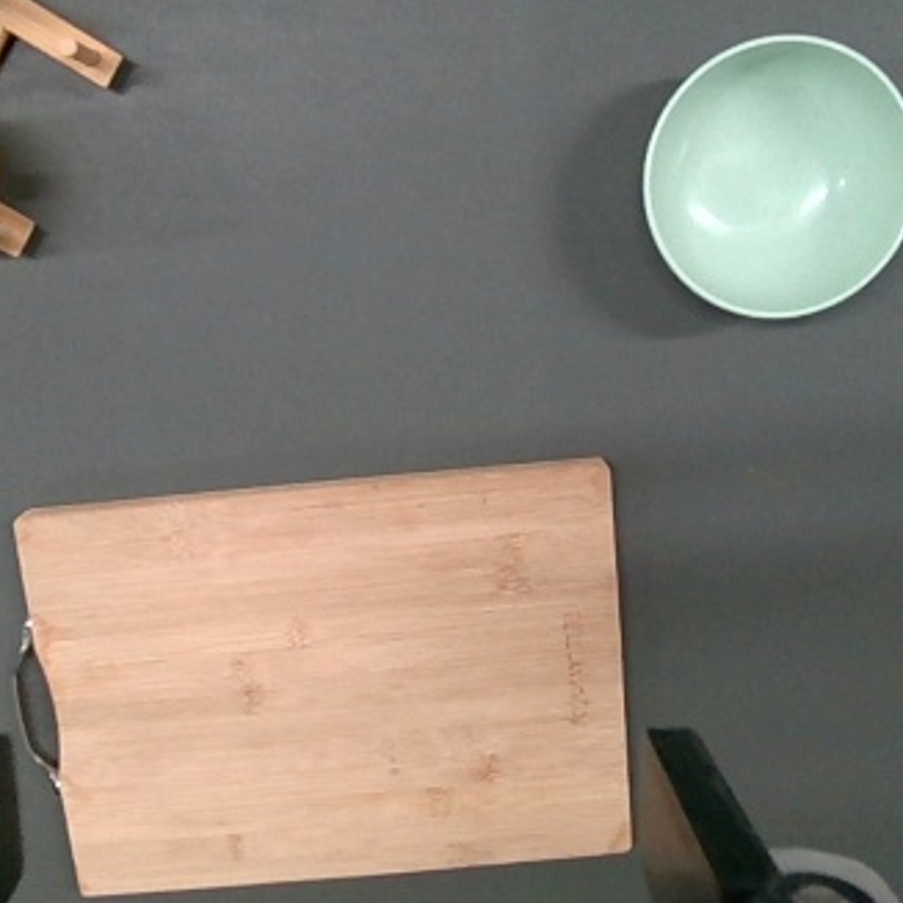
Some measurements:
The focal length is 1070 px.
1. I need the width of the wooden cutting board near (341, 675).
32.4 centimetres.
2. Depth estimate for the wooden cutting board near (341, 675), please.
60.9 centimetres.
